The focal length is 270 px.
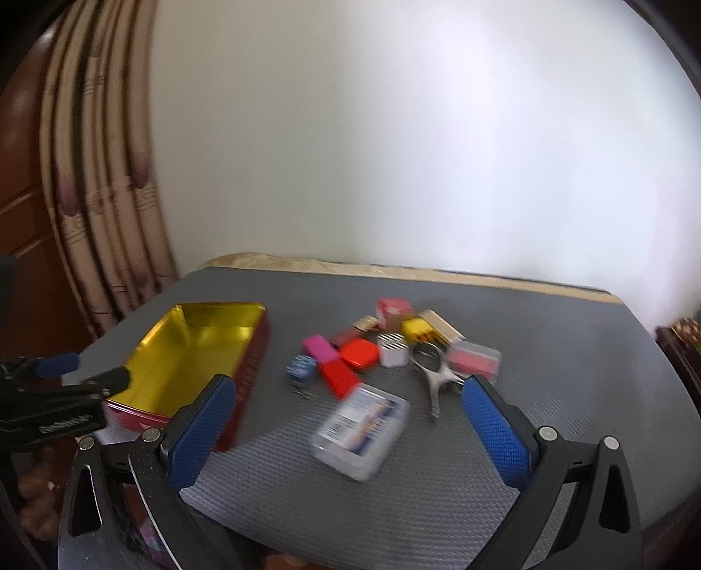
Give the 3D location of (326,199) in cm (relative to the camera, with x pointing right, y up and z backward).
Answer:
(-4.8, 21.4, -54.2)

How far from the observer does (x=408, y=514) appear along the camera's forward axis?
0.169m

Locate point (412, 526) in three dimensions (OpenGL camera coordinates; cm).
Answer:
(5.1, -18.5, -15.9)

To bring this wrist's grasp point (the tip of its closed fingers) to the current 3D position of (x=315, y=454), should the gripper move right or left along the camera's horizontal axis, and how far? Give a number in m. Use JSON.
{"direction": "left", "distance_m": 0.032}

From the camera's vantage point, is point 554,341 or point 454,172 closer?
point 554,341

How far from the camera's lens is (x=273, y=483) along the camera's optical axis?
0.659 feet

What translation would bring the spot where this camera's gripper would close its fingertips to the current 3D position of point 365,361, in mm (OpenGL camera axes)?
(19, -39, -198)

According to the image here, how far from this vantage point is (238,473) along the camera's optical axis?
0.208 metres

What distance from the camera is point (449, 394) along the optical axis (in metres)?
0.285

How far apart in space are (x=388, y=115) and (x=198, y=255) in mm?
665

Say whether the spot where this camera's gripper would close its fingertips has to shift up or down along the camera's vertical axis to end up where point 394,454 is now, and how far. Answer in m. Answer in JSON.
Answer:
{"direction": "down", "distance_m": 0.111}

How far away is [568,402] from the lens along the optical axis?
237 millimetres

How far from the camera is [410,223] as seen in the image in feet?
1.795

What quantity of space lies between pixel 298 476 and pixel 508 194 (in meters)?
0.598

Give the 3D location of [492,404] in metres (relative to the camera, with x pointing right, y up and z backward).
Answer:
(0.051, -0.037, -0.082)

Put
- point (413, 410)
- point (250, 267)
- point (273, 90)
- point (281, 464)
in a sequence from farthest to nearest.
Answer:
point (250, 267)
point (273, 90)
point (413, 410)
point (281, 464)

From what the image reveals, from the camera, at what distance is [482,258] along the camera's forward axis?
534mm

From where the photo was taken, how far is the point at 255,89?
17.63 inches

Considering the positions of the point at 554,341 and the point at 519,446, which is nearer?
the point at 519,446

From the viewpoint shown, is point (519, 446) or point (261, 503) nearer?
point (519, 446)

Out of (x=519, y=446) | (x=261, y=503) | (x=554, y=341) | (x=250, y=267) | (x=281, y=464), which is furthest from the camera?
(x=250, y=267)

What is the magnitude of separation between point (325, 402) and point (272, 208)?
47.0cm

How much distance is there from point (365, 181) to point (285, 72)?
0.317 m

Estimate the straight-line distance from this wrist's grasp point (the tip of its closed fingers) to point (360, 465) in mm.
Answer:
122

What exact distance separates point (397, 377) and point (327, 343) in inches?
4.12

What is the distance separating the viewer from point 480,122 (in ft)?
1.330

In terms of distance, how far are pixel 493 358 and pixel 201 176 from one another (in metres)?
0.780
